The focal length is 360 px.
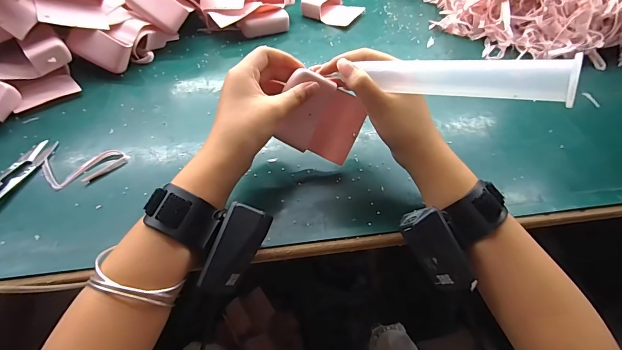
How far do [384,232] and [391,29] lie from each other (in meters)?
0.375

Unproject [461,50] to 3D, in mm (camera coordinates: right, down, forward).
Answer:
(228, -189, 537)

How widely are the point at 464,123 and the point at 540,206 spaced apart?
12.8 cm

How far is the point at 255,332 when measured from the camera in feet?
2.279

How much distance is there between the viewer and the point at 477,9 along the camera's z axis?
55.1cm

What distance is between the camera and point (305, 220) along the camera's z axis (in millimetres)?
330

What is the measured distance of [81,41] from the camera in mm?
426

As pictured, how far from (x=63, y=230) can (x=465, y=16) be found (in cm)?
60.0

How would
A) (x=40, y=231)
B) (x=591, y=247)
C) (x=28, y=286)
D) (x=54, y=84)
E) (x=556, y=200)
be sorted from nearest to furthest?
(x=28, y=286), (x=40, y=231), (x=556, y=200), (x=54, y=84), (x=591, y=247)

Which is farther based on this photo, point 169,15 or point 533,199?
point 169,15

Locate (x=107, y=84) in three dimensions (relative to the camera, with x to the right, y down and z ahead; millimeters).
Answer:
(-251, -111, 439)

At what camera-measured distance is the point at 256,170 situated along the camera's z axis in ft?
1.207

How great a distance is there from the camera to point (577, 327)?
254 millimetres

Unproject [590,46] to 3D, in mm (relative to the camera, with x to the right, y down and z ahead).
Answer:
(397, -183, 505)

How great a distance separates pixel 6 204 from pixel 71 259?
92 millimetres

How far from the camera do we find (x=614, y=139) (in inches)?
16.64

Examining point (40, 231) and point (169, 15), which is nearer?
point (40, 231)

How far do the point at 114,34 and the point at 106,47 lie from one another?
0.028 meters

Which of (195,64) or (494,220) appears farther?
(195,64)

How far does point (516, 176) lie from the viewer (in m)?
0.377

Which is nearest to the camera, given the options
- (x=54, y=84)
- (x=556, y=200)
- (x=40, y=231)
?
(x=40, y=231)

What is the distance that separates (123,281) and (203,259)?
55 millimetres

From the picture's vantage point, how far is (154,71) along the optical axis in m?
0.460
